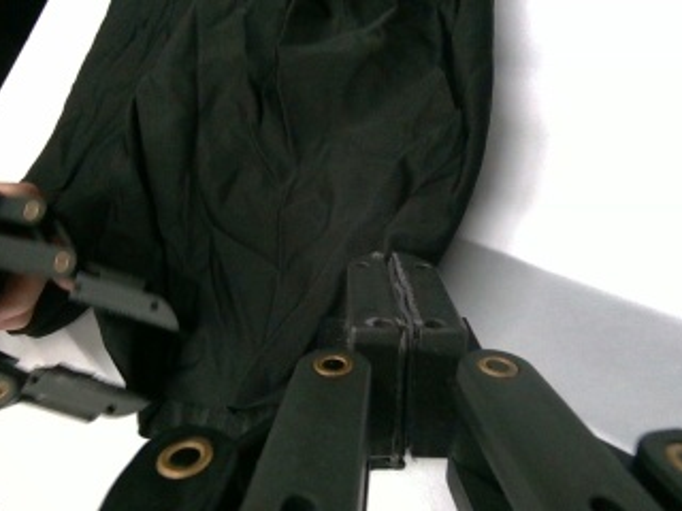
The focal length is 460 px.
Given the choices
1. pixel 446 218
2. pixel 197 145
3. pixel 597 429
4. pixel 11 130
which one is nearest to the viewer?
pixel 597 429

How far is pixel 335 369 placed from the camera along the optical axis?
0.071m

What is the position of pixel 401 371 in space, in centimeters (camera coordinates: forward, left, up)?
(7.7, -1.0, -1.9)

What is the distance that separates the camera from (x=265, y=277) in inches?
7.01

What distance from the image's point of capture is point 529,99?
0.428ft

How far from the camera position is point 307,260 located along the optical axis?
0.543 ft

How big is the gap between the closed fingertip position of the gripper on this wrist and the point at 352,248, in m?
0.038

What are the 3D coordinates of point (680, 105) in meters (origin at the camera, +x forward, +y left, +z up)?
(0.107, -0.079, 0.035)

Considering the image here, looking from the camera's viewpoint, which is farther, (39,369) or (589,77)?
(39,369)

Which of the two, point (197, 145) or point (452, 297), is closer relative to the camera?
point (452, 297)

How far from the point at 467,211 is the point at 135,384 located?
0.149 meters

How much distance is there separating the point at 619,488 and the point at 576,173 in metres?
0.089

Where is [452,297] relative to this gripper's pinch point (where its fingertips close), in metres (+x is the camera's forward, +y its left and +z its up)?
(0.013, -0.022, -0.005)

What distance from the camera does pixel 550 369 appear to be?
10.6cm

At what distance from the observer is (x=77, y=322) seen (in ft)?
0.812

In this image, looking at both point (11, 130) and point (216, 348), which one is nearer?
point (216, 348)

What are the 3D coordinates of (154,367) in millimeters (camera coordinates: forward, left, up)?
(194, 78, -47)

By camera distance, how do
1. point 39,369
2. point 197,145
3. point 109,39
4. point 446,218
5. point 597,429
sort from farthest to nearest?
point 109,39, point 197,145, point 39,369, point 446,218, point 597,429

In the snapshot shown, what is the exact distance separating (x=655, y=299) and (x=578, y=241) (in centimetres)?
2.1

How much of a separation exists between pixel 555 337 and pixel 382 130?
0.085 meters

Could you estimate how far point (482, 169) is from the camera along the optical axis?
0.401 feet

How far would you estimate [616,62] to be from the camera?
0.119 metres

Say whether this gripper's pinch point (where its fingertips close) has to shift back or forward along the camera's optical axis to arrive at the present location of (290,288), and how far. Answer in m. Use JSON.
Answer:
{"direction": "forward", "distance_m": 0.055}

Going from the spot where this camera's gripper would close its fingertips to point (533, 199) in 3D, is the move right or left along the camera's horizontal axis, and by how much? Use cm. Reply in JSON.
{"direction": "right", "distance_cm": 4.2}

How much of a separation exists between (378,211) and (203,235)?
0.094 m

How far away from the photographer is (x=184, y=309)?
197 millimetres

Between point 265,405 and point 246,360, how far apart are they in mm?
18
